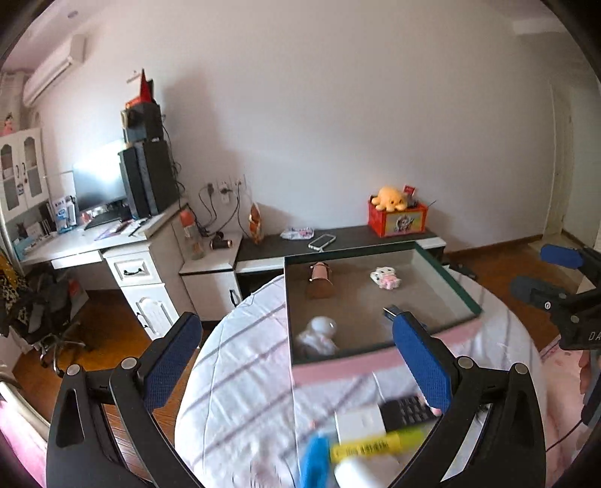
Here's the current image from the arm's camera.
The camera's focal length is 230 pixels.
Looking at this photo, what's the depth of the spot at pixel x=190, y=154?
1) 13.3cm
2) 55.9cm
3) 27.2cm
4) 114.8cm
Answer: 4
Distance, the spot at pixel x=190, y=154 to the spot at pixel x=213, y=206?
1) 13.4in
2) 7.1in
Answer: 1
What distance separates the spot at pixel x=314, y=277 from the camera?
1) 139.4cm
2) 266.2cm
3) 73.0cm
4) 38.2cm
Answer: 4
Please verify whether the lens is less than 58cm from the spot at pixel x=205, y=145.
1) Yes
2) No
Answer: 2
